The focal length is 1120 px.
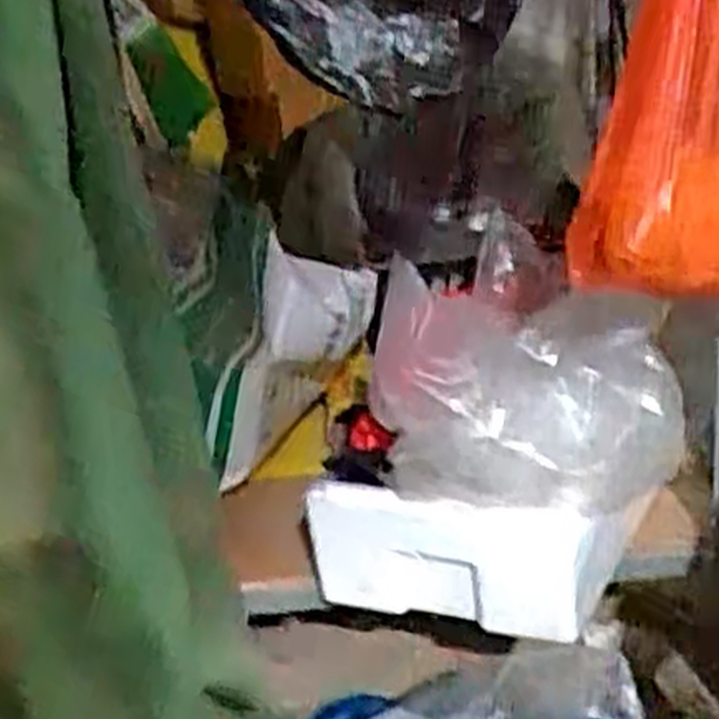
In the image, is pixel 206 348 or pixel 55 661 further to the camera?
pixel 206 348

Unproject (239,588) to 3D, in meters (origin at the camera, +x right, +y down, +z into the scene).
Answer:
(-0.125, 0.240, 1.181)

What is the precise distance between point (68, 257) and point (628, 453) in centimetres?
51.9

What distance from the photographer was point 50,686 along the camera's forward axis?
1024 mm

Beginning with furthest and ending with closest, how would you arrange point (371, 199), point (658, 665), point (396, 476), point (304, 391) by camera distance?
1. point (371, 199)
2. point (304, 391)
3. point (658, 665)
4. point (396, 476)

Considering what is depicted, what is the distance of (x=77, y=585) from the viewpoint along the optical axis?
40.77 inches

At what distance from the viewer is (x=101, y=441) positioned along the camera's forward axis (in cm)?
102.5

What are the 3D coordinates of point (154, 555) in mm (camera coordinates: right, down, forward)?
(-189, 181, 1045)

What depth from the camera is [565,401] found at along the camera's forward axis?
97.3 cm

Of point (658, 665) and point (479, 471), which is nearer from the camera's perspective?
point (479, 471)

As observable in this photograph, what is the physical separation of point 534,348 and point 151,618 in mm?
432

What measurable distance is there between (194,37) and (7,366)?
4.891 feet

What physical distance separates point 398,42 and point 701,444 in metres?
0.60

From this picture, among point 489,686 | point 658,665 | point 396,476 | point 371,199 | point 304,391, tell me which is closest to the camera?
point 489,686

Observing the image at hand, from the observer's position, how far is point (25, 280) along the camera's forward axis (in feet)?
3.26

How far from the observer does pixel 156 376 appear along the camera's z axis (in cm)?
103.0

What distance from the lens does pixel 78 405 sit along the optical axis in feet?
3.35

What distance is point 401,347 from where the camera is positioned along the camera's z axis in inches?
41.04

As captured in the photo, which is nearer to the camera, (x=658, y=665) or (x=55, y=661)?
(x=55, y=661)

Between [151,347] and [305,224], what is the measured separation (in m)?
0.86

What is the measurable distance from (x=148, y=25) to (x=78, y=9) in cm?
158.2

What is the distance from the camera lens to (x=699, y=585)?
54.39 inches

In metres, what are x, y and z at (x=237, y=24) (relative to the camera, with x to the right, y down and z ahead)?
(-0.240, -0.662, 2.194)
